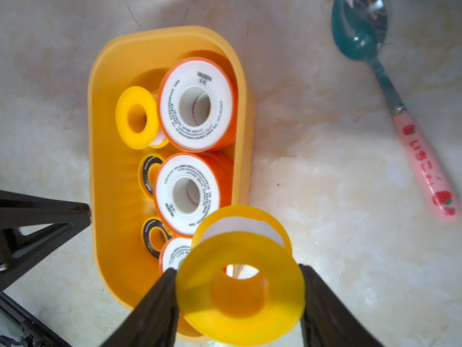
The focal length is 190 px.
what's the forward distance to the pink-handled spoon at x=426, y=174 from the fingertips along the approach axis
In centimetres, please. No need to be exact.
7 cm
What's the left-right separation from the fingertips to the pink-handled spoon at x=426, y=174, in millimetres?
138 mm to the right
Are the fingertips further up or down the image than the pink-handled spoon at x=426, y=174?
down
